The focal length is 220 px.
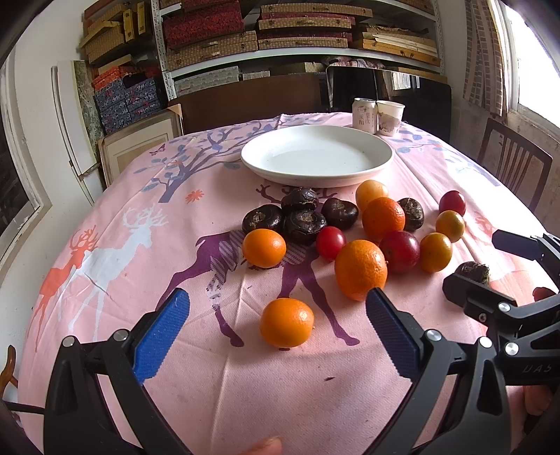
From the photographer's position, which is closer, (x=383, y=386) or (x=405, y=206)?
(x=383, y=386)

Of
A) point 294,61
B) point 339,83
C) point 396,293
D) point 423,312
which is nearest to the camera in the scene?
point 423,312

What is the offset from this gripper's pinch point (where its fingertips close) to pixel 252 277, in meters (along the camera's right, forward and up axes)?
(-0.023, 0.063, -0.008)

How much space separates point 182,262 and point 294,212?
13.1cm

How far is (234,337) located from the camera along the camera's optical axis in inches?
5.89

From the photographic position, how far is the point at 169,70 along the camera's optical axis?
0.883 metres

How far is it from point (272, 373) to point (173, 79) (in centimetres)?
143.2

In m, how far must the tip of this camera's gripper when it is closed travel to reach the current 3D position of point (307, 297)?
0.053

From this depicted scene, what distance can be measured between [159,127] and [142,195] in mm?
972

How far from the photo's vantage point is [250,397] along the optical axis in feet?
0.366

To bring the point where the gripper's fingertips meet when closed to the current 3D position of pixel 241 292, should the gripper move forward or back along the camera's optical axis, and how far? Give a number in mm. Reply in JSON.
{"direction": "forward", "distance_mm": 51}

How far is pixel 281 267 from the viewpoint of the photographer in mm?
199

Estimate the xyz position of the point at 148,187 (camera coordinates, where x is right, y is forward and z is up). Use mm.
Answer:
(-261, 374, 88)

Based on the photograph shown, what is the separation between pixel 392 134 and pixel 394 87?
241.1 cm

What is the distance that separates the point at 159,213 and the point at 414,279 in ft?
1.112

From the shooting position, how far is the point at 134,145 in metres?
1.046

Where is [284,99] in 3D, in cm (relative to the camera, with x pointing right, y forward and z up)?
(3.8, 107.3, 74.7)

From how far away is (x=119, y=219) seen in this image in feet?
0.956

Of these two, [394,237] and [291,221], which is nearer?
[394,237]

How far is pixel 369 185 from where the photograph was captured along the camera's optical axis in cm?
22.0

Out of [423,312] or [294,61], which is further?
[294,61]

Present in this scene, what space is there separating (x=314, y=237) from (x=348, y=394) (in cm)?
14.3

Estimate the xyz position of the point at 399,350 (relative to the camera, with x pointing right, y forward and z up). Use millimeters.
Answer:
(50, 67, -49)

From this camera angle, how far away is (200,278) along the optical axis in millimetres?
198

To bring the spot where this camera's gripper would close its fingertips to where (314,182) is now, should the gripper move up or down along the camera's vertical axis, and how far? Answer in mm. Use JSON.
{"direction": "up", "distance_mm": 94}

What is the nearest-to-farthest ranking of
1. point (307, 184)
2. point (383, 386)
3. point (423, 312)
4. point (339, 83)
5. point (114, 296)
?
point (383, 386), point (423, 312), point (114, 296), point (307, 184), point (339, 83)

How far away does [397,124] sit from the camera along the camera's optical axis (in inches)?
16.68
